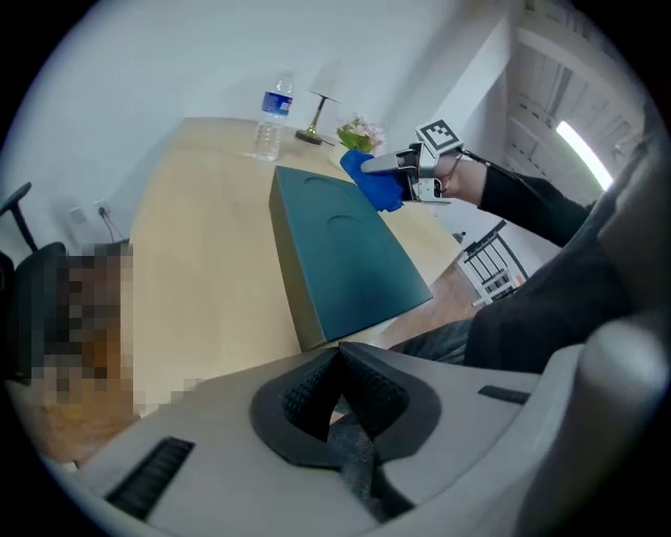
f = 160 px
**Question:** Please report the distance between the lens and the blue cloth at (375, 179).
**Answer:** roughly 28.4 centimeters

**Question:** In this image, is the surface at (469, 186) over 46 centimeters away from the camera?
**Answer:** no

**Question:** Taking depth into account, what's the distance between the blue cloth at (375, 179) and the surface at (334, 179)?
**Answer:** roughly 8.8 centimeters

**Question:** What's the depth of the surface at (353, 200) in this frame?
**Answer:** roughly 23.4 centimeters

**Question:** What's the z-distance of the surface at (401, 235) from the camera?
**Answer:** roughly 39.4 centimeters

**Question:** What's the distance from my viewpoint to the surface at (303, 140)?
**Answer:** roughly 59.6 centimeters

